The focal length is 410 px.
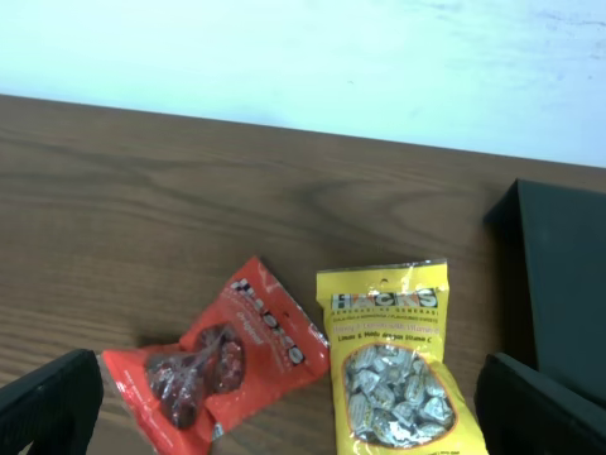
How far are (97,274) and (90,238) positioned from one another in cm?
4.5

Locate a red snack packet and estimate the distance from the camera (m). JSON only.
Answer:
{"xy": [220, 357], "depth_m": 0.306}

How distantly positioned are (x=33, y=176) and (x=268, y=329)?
1.081 feet

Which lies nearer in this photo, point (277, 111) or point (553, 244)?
point (553, 244)

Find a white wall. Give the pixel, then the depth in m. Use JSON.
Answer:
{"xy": [283, 51], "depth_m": 0.452}

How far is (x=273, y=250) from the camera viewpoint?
0.409 meters

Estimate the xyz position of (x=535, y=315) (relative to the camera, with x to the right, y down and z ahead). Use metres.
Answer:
(0.164, 0.062, 0.295)

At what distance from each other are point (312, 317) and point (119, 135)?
0.322 m

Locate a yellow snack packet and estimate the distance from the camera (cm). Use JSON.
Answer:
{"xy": [392, 360], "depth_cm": 32.4}

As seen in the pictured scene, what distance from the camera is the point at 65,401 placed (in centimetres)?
7.9

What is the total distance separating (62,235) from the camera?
15.98 inches

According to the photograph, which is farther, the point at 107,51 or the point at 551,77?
the point at 107,51

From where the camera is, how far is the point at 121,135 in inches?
19.17

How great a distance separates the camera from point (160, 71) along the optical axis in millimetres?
491

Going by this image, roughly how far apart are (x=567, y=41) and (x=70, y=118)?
56.2 cm

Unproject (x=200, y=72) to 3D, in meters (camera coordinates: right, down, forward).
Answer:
(-0.124, -0.186, 0.486)

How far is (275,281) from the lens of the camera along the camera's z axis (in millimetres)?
358

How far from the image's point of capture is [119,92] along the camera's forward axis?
0.523 metres

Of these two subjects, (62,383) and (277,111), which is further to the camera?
(277,111)

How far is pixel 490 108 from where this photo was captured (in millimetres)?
479
